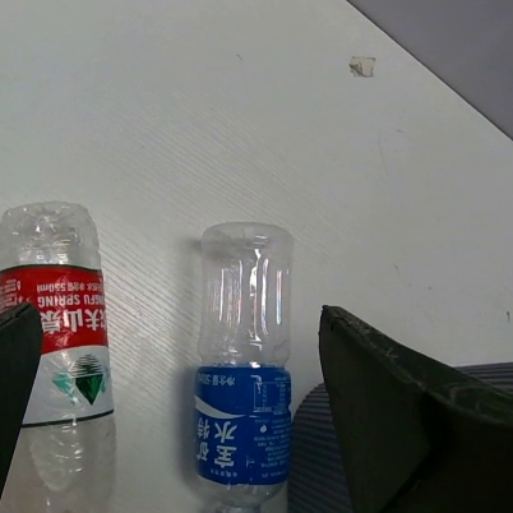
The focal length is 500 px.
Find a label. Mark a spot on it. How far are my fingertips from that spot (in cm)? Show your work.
Where the fingertips would meet: pixel (177, 316), depth ~ 14.9 cm
Label: pixel (73, 379), depth ~ 27.4 cm
Ahead = object depth - fingertip depth = 27.4 - 14.9 = 12.5 cm
Right of the fingertips ~ -6.2 cm
Down from the fingertips ~ 4.9 cm
Distance = sqrt(ahead**2 + right**2 + down**2) = sqrt(12.5**2 + (-6.2)**2 + 4.9**2) = 14.8 cm
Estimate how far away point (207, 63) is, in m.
0.41
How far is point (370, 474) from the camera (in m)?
0.10
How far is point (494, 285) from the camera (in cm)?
45.7
